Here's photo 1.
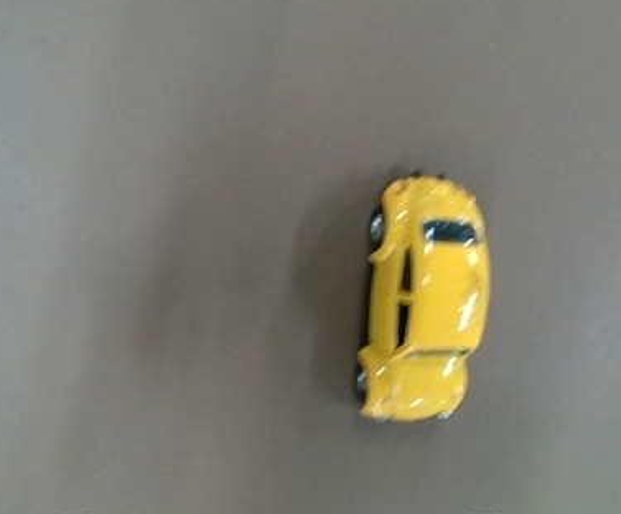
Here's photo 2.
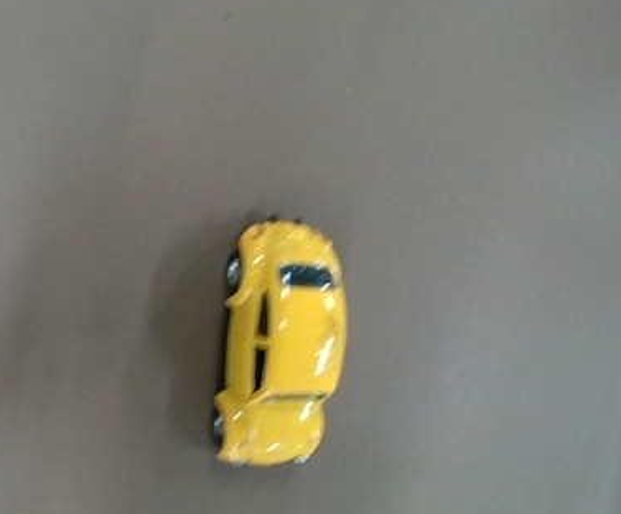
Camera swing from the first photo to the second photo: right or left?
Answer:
right
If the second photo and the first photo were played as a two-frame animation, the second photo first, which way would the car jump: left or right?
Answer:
right
